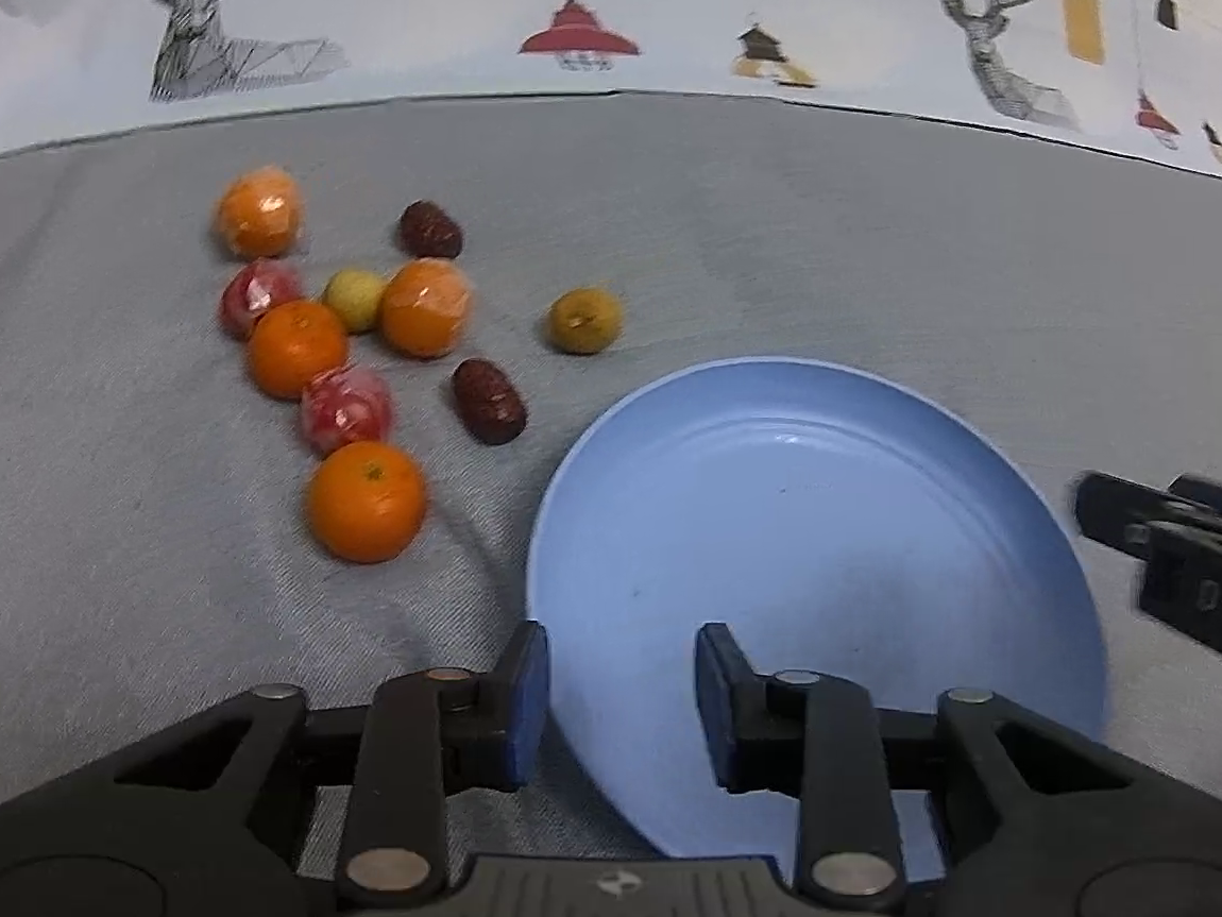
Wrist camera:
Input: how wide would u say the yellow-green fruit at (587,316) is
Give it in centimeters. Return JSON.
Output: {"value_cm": 2.9}
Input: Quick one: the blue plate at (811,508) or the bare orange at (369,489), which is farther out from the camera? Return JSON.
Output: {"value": "blue plate"}
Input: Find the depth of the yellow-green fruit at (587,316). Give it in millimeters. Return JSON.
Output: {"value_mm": 307}
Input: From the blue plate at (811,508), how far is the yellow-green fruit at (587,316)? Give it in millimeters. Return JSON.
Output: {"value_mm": 113}
